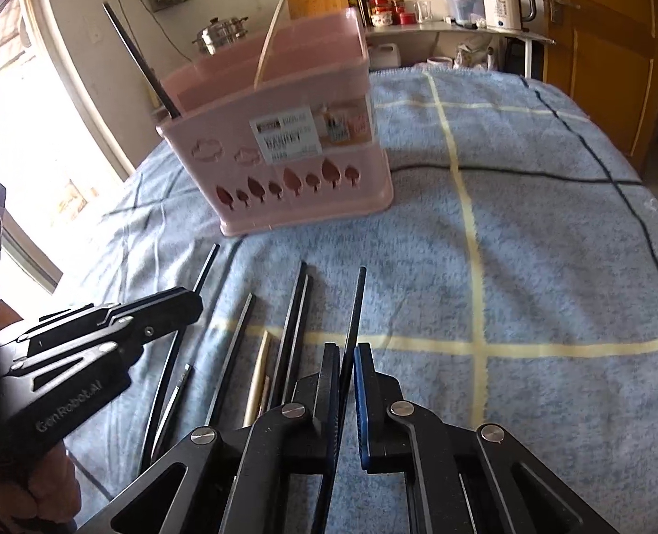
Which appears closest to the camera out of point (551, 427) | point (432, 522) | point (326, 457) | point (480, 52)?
point (432, 522)

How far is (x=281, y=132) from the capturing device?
0.164 m

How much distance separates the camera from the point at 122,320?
108mm

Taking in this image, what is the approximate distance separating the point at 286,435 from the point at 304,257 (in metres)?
0.136

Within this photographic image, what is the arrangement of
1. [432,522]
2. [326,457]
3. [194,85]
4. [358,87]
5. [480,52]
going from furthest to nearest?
1. [480,52]
2. [194,85]
3. [358,87]
4. [326,457]
5. [432,522]

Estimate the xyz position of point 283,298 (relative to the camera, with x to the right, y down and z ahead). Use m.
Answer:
(-0.028, 0.019, 0.178)

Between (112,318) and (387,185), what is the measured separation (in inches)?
7.72

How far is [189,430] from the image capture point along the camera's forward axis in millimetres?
138

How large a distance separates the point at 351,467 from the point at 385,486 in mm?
18

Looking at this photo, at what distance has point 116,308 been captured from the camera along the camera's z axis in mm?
121

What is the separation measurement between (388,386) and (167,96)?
228 mm

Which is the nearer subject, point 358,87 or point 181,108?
point 358,87

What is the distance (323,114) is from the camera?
0.153m

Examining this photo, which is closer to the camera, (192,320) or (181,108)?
(192,320)

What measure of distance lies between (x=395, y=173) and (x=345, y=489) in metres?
0.221

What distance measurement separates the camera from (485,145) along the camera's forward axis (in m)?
0.225

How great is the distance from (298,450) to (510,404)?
0.102 m

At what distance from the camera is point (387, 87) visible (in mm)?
361

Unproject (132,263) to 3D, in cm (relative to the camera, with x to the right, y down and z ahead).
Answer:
(-20.7, -0.6, 25.5)

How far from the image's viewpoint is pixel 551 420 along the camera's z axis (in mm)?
92

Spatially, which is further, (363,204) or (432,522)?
(363,204)

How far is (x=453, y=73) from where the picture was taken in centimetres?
36.0

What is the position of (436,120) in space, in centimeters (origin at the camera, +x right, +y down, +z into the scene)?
(11.4, -16.0, 27.1)
